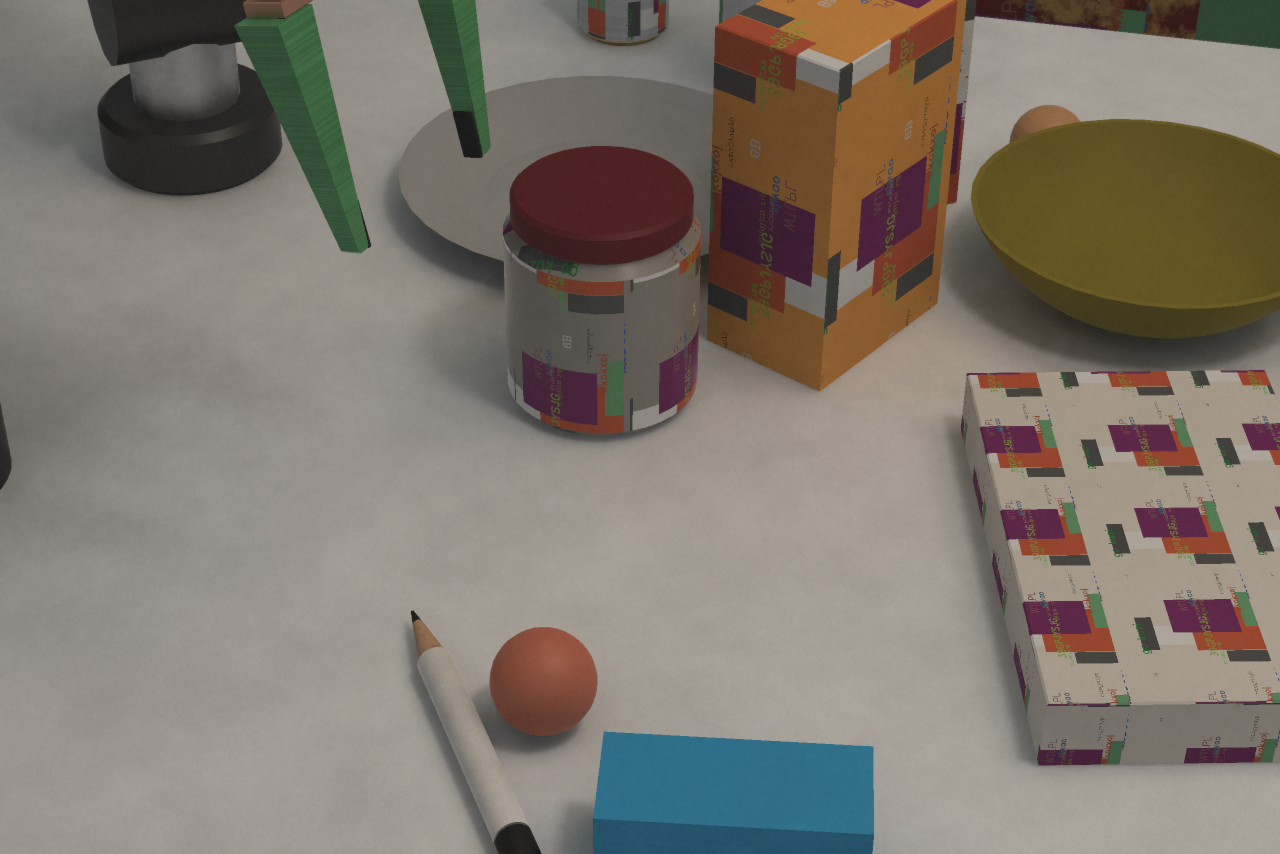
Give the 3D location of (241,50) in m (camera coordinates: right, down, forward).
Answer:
(-0.229, -0.216, 1.337)

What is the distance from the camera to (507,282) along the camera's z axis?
3.338 feet

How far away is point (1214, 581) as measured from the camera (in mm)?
908

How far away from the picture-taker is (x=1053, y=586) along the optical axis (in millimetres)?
905

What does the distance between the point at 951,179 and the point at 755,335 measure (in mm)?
179

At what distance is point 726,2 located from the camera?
1.266 meters

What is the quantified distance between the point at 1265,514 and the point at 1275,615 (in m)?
0.063

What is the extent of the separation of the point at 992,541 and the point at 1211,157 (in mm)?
311

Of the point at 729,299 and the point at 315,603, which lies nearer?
the point at 315,603

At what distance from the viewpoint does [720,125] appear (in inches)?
40.46

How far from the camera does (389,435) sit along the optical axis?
1.037 m

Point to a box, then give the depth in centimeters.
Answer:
(829, 177), 100.0 centimeters

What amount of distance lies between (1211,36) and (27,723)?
2786 mm

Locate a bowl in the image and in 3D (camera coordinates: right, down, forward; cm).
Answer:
[1138, 224], at (25.1, -10.2, 117.4)

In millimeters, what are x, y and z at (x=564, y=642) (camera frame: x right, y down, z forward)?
(-28, 80, 866)

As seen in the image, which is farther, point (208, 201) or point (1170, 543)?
point (208, 201)

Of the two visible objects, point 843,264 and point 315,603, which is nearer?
point 315,603

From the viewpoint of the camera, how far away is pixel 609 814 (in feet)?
2.608

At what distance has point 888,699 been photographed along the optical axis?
2.951 ft
